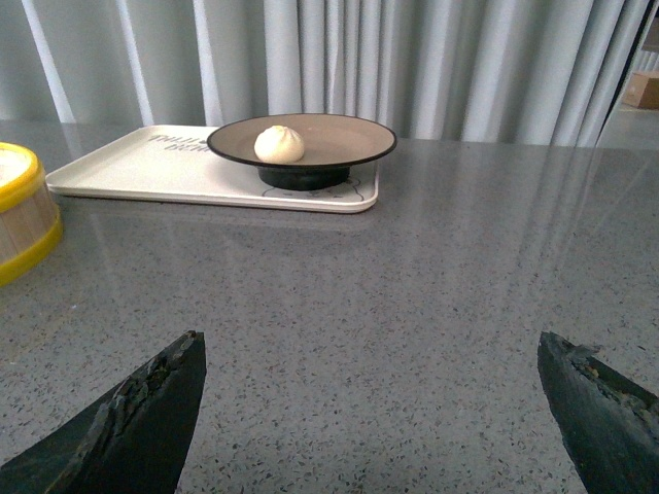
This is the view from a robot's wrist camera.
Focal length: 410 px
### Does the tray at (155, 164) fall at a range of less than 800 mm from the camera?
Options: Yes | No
Yes

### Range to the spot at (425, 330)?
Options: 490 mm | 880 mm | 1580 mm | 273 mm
273 mm

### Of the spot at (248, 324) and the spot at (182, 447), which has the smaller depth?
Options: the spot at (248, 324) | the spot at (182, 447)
the spot at (182, 447)

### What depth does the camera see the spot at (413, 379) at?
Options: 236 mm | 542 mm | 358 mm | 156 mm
236 mm

